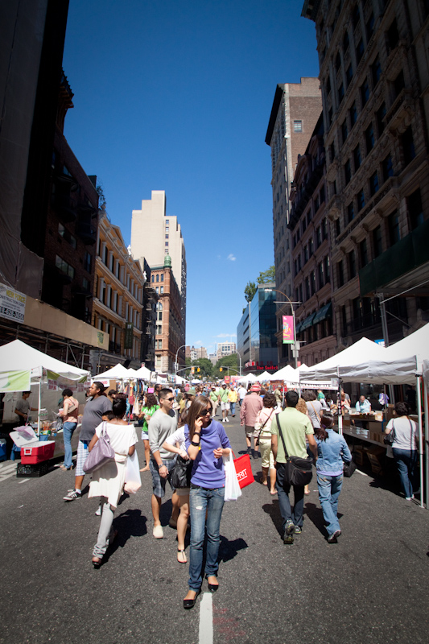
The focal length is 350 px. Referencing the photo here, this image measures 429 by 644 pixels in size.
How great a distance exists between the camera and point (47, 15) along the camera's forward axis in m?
19.0

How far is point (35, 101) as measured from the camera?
57.7 feet

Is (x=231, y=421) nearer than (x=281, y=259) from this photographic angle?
Yes

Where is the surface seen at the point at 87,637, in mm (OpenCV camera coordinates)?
(-1051, 2612, 2883)

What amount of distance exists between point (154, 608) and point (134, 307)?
146 ft

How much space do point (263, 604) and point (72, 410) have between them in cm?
618

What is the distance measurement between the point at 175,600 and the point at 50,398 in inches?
586

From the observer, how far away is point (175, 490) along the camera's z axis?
178 inches

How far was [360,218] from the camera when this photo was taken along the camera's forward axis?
2411cm

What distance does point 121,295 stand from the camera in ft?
133

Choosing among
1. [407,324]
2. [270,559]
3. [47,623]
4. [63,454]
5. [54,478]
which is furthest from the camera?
[407,324]

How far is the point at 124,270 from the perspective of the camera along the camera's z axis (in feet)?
137

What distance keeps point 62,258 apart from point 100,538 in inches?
911

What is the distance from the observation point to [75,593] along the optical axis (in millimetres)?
3488

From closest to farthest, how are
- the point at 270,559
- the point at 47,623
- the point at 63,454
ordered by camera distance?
the point at 47,623 → the point at 270,559 → the point at 63,454

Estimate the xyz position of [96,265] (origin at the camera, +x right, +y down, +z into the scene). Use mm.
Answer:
(-10847, -5202, 31969)

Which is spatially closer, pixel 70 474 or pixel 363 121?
pixel 70 474

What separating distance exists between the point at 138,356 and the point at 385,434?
144 ft

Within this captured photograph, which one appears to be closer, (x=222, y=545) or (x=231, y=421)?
(x=222, y=545)

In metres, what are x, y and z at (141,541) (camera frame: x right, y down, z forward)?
(-0.99, 2.96, 4.71)

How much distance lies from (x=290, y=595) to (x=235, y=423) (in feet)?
56.1

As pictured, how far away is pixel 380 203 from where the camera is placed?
20.7 metres

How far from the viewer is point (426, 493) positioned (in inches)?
244
